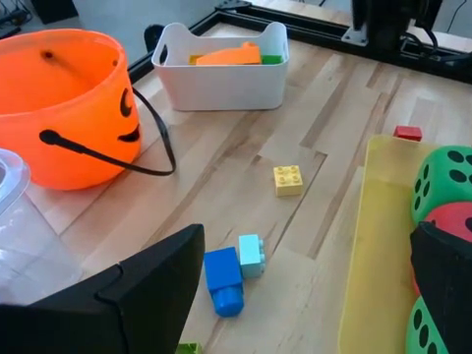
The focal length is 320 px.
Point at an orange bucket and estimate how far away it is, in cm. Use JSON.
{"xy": [32, 73], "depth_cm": 40.4}
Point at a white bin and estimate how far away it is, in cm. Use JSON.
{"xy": [206, 88], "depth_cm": 46.6}
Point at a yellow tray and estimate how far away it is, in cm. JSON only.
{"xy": [380, 299], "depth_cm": 31.4}
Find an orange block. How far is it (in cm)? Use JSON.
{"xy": [240, 55], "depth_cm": 47.8}
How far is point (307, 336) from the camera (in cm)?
29.2
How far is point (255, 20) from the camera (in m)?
0.67
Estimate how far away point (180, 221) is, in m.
0.37
